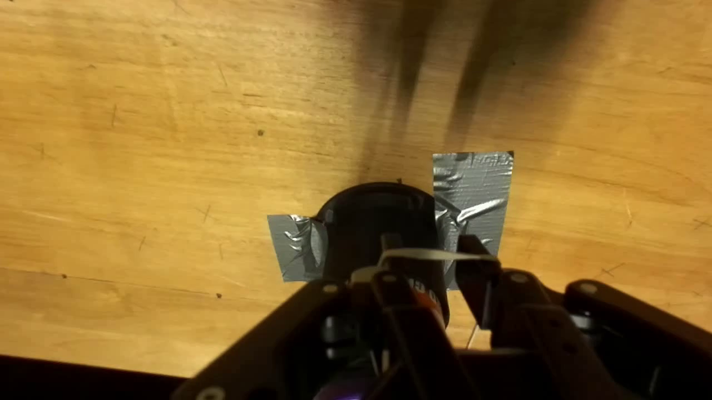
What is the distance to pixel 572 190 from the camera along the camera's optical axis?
0.26 metres

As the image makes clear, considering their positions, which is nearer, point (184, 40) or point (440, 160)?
point (184, 40)

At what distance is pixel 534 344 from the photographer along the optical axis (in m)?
0.09

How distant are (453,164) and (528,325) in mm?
170

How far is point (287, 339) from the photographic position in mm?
97

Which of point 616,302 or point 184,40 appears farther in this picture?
point 184,40

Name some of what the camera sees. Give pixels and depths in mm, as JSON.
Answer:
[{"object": "bottle", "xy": [378, 211], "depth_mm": 261}]

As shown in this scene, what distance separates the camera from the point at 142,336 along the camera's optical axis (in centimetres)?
40.9

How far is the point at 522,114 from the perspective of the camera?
0.761 feet

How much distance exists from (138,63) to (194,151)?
6.0cm

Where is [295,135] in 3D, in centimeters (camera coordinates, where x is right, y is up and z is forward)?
(-3.9, 4.1, 25.1)

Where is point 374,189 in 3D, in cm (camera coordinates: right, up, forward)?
(1.1, 0.8, 26.8)

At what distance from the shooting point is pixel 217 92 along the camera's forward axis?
23.7cm

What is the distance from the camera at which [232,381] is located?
0.276ft

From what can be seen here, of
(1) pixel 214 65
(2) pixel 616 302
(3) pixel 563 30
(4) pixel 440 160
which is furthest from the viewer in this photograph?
(4) pixel 440 160

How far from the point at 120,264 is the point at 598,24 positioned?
0.37 m

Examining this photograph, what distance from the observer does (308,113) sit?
0.24 meters

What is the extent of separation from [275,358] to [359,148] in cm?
17.8
